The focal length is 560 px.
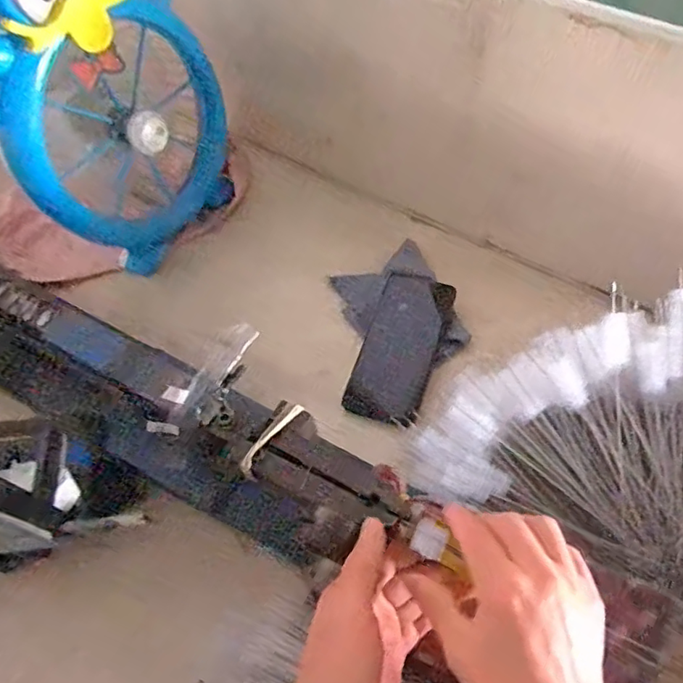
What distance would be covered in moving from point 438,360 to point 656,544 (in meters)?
0.267

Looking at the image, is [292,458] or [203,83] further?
[203,83]

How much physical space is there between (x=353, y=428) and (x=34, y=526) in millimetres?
265

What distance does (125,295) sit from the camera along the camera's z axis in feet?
2.290

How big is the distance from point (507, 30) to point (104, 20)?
0.345 meters

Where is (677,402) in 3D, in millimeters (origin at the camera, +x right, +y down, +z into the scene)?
(265, 48, 403)

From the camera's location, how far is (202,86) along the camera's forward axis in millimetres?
683

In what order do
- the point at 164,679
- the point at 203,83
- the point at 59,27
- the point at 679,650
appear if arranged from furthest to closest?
the point at 203,83 → the point at 59,27 → the point at 164,679 → the point at 679,650

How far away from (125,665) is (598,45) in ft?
2.090

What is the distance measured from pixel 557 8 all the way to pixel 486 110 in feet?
0.428

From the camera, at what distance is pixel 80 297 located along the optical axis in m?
0.687

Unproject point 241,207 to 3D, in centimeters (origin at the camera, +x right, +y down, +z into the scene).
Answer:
(-11.3, -16.1, 74.2)

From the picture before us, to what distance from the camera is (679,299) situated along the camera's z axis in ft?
1.257

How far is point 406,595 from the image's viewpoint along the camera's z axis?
1.127 ft

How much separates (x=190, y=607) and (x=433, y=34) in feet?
1.822

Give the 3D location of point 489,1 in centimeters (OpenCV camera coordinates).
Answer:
(12.6, -27.7, 47.4)

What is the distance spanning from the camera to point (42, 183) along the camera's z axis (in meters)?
0.587

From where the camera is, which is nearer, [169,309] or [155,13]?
[155,13]

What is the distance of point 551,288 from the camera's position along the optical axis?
2.154 ft

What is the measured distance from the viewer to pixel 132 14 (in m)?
0.602

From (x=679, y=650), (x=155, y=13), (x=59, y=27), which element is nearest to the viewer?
(x=679, y=650)

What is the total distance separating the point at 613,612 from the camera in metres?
0.378

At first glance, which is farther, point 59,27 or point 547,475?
point 59,27
